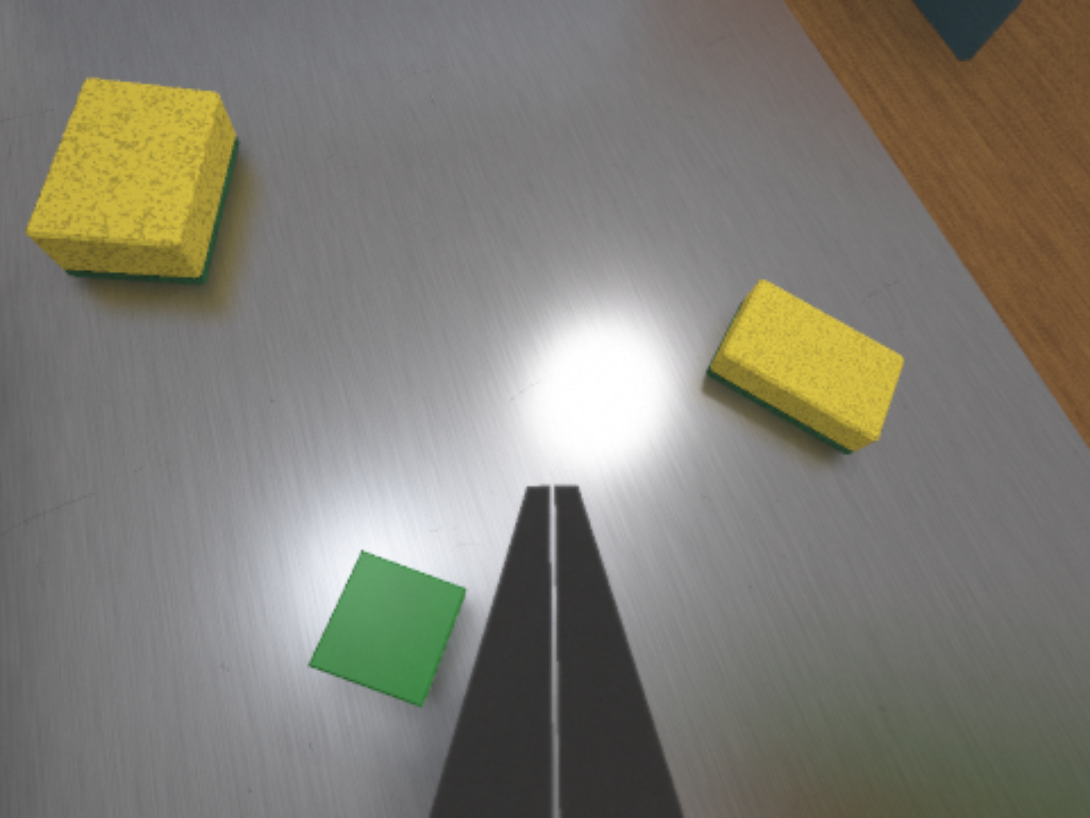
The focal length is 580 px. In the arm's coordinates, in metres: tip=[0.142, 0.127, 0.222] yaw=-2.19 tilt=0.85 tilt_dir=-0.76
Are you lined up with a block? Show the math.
Block: pixel (389, 628)
Spot straight below the gripper: (495, 586)
Offset right in the image ≈ -0.047 m
Offset up in the image ≈ -0.021 m
Image right, in the arm's axes = (cos(yaw), sin(yaw)) = (cos(-2.19), sin(-2.19)) = (-0.580, -0.814)
Image up, in the arm's axes = (-sin(yaw), cos(yaw)) = (0.814, -0.580)
Move = offset right * image right + offset up * image up = -0.047 * (-0.580, -0.814) + (-0.021) * (0.814, -0.580) = (0.010, 0.050) m
Goal = tip + move = (0.142, 0.127) + (0.010, 0.050) = (0.152, 0.177) m
Distance to move = sqrt(0.010^2 + 0.050^2) = 0.051 m
Lined up (within 0.02 m)? 0.051 >= 0.02, so no
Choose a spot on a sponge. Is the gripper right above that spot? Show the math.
Sponge: pixel (807, 369)
Spot straight below the gripper: (495, 586)
Offset right in the image ≈ 0.182 m
Offset up in the image ≈ 0.122 m
Image right, in the arm's axes = (cos(yaw), sin(yaw)) = (cos(-2.19), sin(-2.19)) = (-0.580, -0.814)
Image up, in the arm's axes = (-sin(yaw), cos(yaw)) = (0.814, -0.580)
Move = offset right * image right + offset up * image up = 0.182 * (-0.580, -0.814) + 0.122 * (0.814, -0.580) = (-0.006, -0.219) m
Goal = tip + move = (0.142, 0.127) + (-0.006, -0.219) = (0.136, -0.092) m
Distance to move = sqrt((-0.006)^2 + (-0.219)^2) = 0.219 m
Lined up (within 0.02 m)? 0.219 >= 0.02, so no
